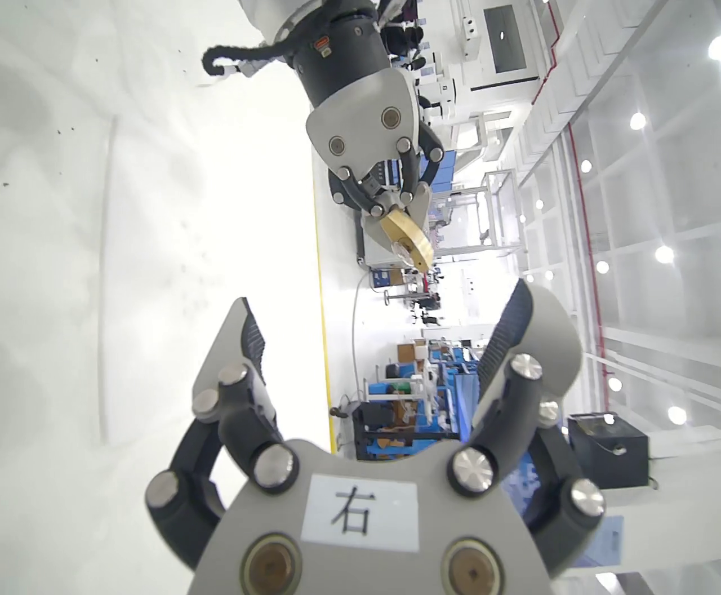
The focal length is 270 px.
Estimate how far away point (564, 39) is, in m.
4.074
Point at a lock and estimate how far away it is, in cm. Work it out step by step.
Position in the image: (413, 238)
Edge pixels: (387, 213), (431, 265)
Size in the image = √((431 − 387)² + (265 − 213)²) = 68 px
True size ≈ 4.8 cm
Distance from the camera = focal length × true size ÷ size in the image = 270 × 4.8 ÷ 68 = 19.1 cm
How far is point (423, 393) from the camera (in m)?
2.839
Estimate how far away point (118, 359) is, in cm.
21.3
